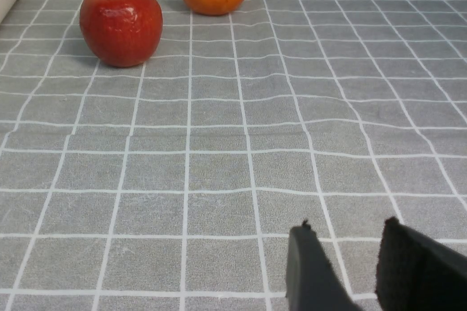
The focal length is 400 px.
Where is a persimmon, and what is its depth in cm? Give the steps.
Location: (221, 5)
Endpoints: (184, 2), (241, 2)
Span in the image = 241 - 184 = 57 px
Physical span ≈ 7.0 cm
Distance = focal length × physical span / span in the image = 400 × 7.0 / 57 = 49.1 cm
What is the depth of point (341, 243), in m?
0.259
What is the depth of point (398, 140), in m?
0.332
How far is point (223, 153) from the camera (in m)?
0.320
